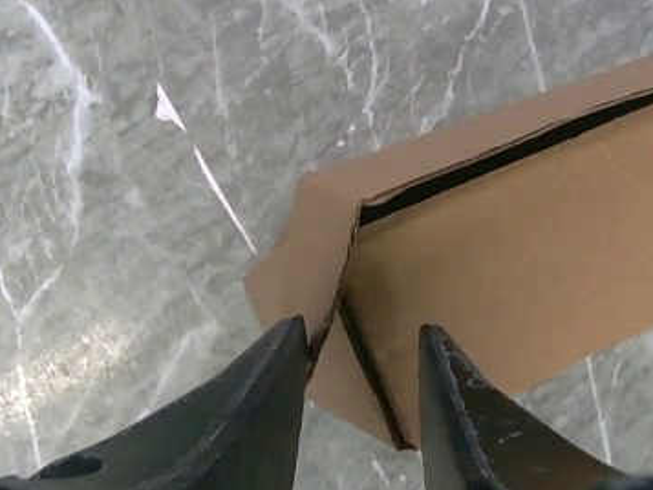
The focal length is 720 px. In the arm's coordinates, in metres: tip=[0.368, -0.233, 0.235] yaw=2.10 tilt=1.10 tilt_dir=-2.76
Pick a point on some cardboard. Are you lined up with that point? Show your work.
Cardboard: at (544, 227)
Where the gripper would land if it went straight down: (333, 344)
Error right in the image ≈ 0.056 m
Error up in the image ≈ 0.032 m
Image right, in the arm's axes = (cos(yaw), sin(yaw)) = (cos(2.10), sin(2.10)) = (-0.505, 0.863)
Image up, in the arm's axes = (-sin(yaw), cos(yaw)) = (-0.863, -0.505)
Move = error right × image right + error up × image up = 0.056 × (-0.505, 0.863) + 0.032 × (-0.863, -0.505) = (-0.056, 0.032) m
New position = tip + move = (0.368, -0.233) + (-0.056, 0.032) = (0.312, -0.201) m
Distance to move = √((-0.056)² + 0.032²) = 0.064 m
Lined up (within 0.02 m)? 0.064 ≥ 0.02, so no
